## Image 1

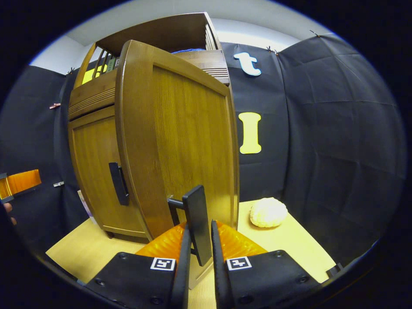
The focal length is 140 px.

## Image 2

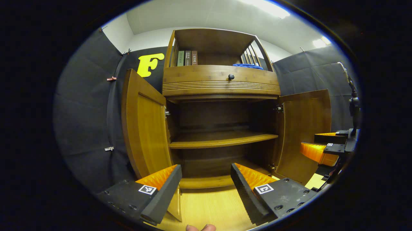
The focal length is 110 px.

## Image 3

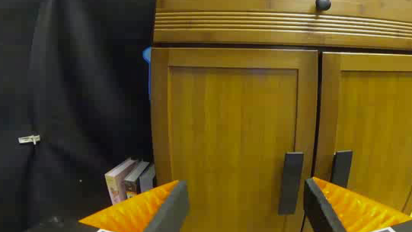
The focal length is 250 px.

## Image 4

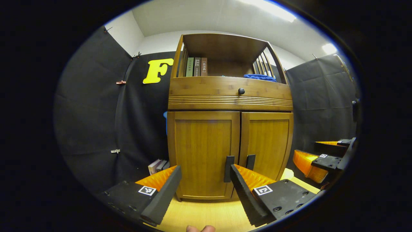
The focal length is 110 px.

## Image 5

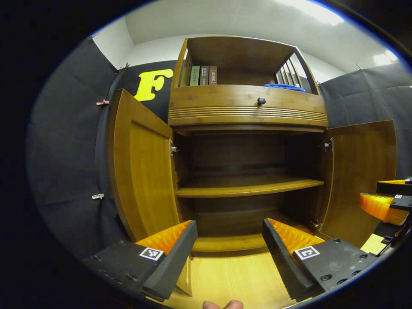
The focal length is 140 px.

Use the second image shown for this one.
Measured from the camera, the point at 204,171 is 59.8 cm away.
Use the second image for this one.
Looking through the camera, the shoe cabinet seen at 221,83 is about 39.3 cm away.
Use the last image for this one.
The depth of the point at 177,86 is 43.1 cm.
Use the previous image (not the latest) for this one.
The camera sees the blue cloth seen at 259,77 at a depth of 45.4 cm.
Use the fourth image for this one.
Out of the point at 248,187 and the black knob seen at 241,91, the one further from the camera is the black knob seen at 241,91.
